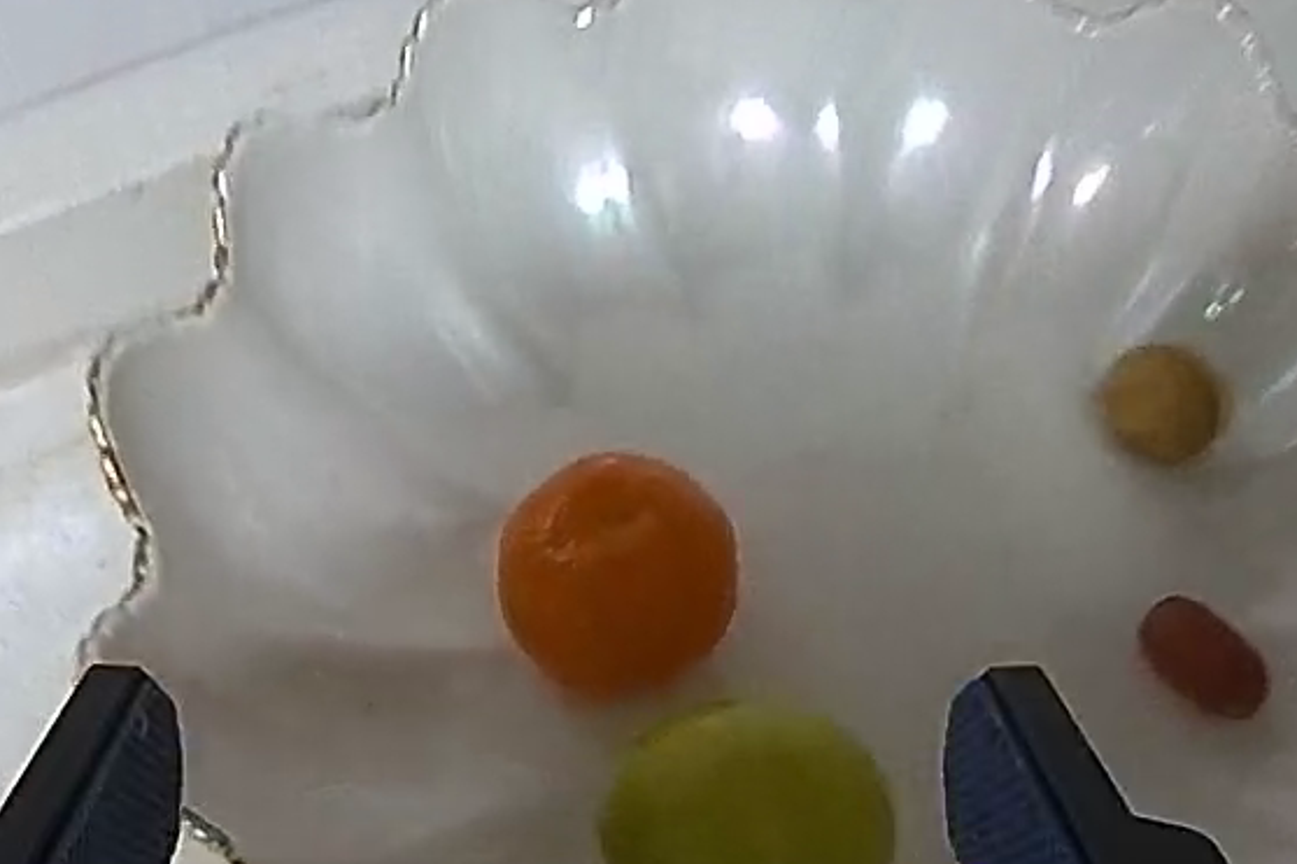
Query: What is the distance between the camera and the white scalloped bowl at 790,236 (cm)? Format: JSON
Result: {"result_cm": 33.6}
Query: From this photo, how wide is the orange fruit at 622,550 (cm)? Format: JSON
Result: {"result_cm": 4.5}
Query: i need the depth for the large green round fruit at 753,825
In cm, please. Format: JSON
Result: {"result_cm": 20.8}
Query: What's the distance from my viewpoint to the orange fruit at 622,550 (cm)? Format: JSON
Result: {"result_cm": 25.1}
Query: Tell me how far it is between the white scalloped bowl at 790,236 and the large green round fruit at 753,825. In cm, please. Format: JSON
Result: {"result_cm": 16.2}
